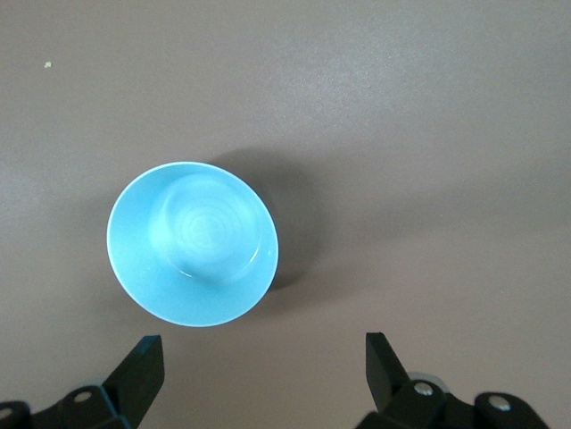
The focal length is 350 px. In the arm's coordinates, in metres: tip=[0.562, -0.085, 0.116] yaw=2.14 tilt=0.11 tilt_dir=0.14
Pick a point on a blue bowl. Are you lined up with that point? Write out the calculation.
Blue bowl: pixel (192, 243)
Going straight down, the gripper lands at: (276, 274)
Offset right in the picture: about -0.073 m
Offset up in the picture: about 0.010 m
Picture right, in the arm's axes = (cos(yaw), sin(yaw)) = (cos(2.14), sin(2.14)) = (-0.539, 0.842)
Picture up, in the arm's axes = (-sin(yaw), cos(yaw)) = (-0.842, -0.539)
Move = offset right * picture right + offset up * picture up = -0.073 * (-0.539, 0.842) + 0.010 * (-0.842, -0.539) = (0.031, -0.067) m
New position = tip + move = (0.562, -0.085) + (0.031, -0.067) = (0.593, -0.152) m
Length of the move = sqrt(0.031^2 + (-0.067)^2) = 0.074 m
Lined up (within 0.02 m)? 0.074 >= 0.02, so no
